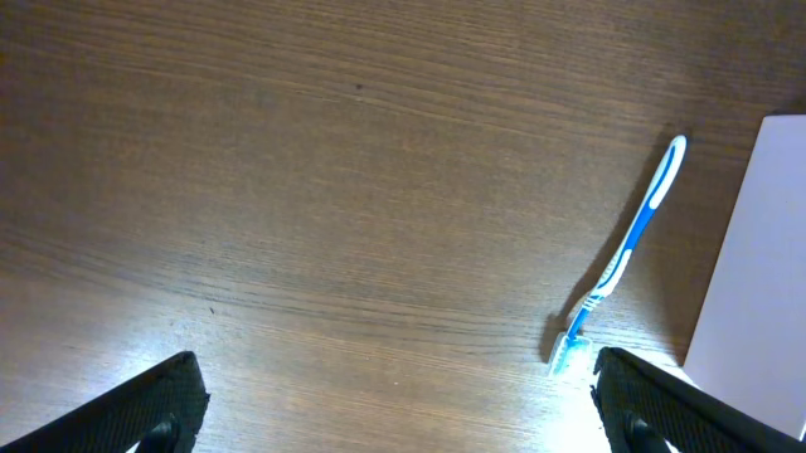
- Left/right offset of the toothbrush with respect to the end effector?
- 12.6 centimetres right
